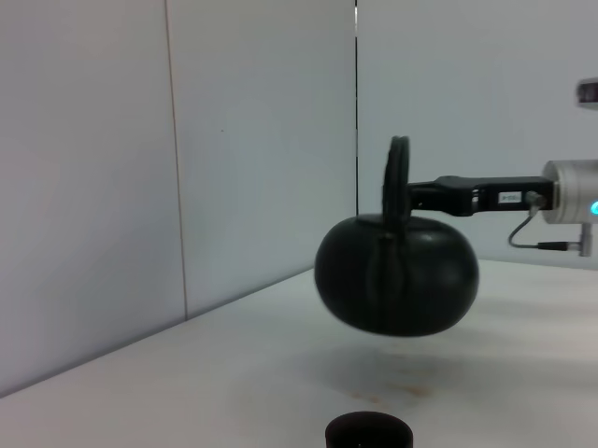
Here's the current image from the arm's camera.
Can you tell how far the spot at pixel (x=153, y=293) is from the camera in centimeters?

61.4

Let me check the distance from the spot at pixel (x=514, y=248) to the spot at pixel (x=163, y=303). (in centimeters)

52.8

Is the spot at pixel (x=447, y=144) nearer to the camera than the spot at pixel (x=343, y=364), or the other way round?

spot at pixel (x=343, y=364)

